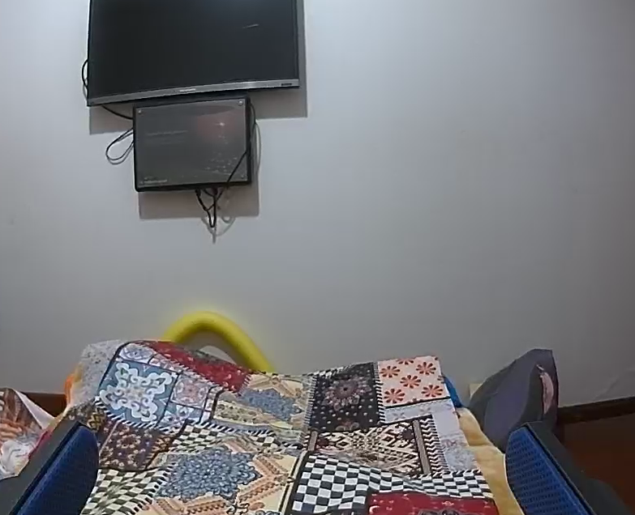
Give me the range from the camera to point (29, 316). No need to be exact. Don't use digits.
one hundred sixty-six centimetres
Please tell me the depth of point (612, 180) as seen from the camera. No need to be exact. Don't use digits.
one hundred sixty-six centimetres
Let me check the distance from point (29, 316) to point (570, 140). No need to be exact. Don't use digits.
two hundred eleven centimetres
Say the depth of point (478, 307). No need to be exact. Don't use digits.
one hundred seventy centimetres
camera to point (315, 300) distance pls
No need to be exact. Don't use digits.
one hundred sixty-eight centimetres
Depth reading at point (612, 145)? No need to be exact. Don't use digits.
one hundred sixty-four centimetres
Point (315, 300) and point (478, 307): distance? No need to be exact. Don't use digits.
fifty-seven centimetres
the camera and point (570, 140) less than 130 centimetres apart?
no
